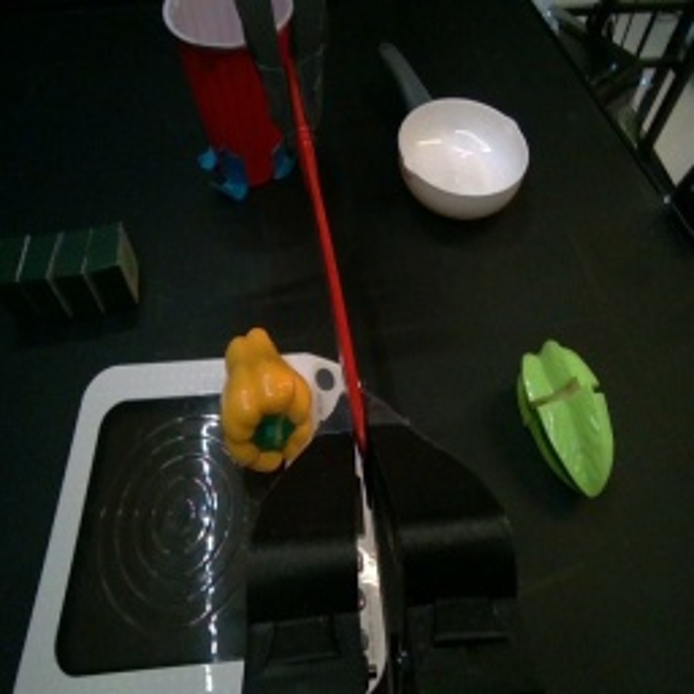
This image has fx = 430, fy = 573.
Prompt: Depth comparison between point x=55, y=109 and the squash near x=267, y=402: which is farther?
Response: point x=55, y=109

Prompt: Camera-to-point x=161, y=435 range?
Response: 27.1 centimetres

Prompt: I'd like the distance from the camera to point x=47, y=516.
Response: 27.0 centimetres

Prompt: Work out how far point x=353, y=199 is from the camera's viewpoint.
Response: 41.2 centimetres

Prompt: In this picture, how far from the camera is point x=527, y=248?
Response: 39.5 centimetres

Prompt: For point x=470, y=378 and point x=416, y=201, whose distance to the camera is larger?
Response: point x=416, y=201

